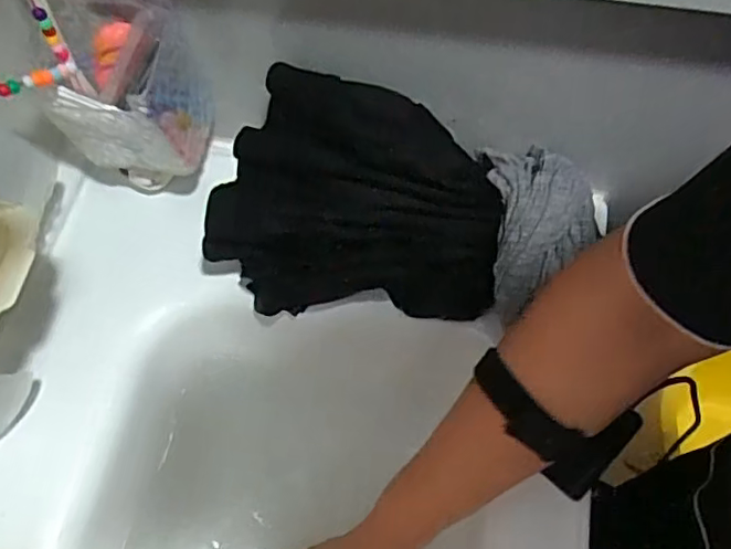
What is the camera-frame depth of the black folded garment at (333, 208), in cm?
49.3
